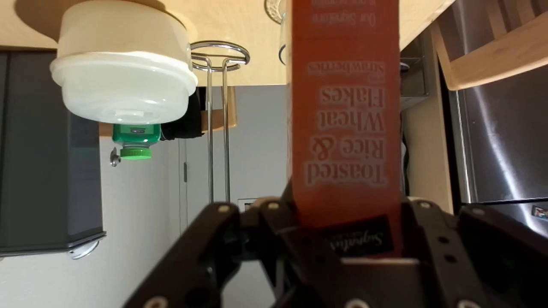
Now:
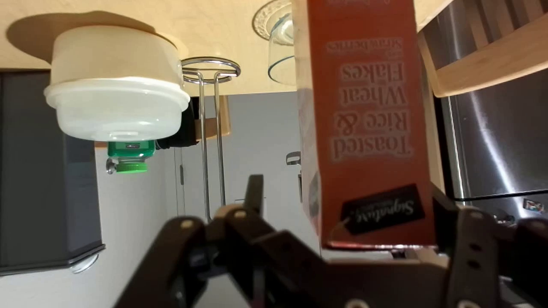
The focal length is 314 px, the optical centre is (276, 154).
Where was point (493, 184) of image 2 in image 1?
[501, 190]
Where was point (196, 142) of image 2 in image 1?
[201, 133]
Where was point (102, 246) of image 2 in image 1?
[103, 233]
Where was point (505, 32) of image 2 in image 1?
[524, 19]
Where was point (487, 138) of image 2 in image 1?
[496, 143]
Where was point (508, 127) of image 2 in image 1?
[517, 132]
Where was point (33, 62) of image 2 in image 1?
[40, 40]
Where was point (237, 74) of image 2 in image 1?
[246, 62]
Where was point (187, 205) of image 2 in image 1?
[190, 204]
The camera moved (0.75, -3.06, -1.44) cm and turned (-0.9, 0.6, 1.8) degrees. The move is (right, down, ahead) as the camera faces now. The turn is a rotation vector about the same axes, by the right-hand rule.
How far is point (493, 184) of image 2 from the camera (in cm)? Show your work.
In image 1: (501, 190)
Lens distortion: small
With the camera's turn undone = (501, 190) rotated by (0.9, -0.6, -1.8) degrees = (497, 178)
Shift in y = 178 - 184 = -6 px, too small to triangulate
Estimated depth: about 151.8 cm
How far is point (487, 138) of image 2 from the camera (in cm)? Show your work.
In image 1: (496, 143)
Lens distortion: small
With the camera's turn undone = (496, 143) rotated by (0.9, -0.6, -1.8) degrees = (491, 131)
Shift in y = 131 - 138 = -7 px, too small to triangulate
Estimated depth: about 154.6 cm
